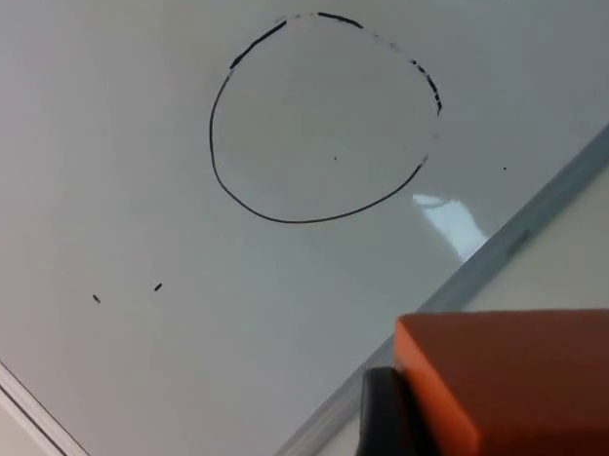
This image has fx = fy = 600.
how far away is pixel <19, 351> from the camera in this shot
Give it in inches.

About 14.2 in

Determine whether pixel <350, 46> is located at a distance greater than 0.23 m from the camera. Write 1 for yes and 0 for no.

1

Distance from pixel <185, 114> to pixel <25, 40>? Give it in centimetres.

About 10.9 cm

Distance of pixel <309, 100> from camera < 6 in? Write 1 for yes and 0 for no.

0

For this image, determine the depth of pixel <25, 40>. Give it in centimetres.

About 37.7 cm

